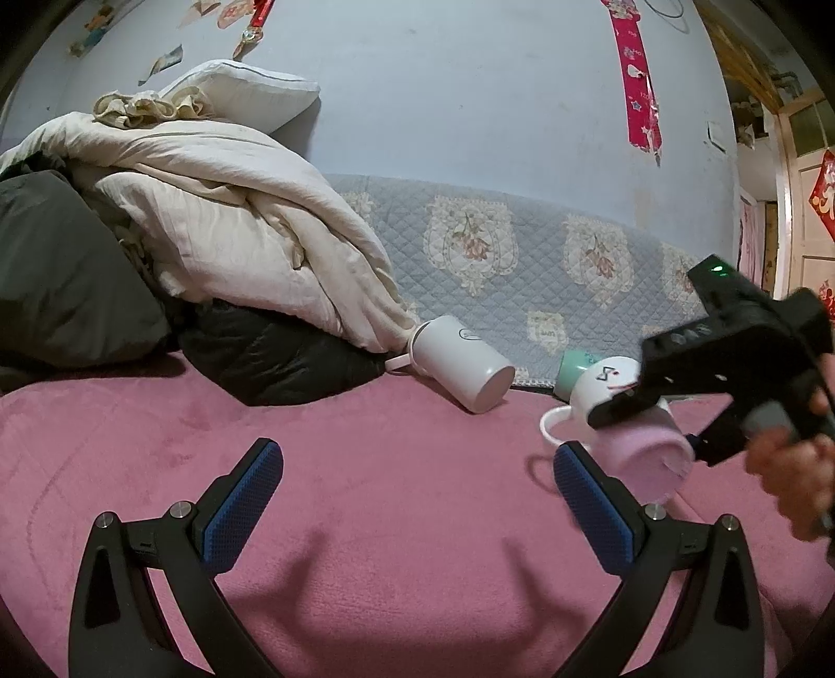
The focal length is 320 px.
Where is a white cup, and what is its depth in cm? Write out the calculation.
Pixel: (442, 349)
Edges: (442, 386), (469, 330)
Apparent span = √((469 - 442)² + (386 - 330)²) = 62 px
Real span ≈ 7.6 cm
Distance from the camera = focal length · real span / apparent span = 320 · 7.6 / 62 = 39.2 cm
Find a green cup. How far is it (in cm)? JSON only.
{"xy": [575, 361], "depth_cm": 44.6}
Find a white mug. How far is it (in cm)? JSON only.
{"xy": [645, 450], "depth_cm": 14.1}
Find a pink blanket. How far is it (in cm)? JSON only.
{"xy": [416, 542], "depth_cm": 16.6}
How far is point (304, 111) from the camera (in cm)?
61.9
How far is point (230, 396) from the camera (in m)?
0.31
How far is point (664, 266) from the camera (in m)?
0.60
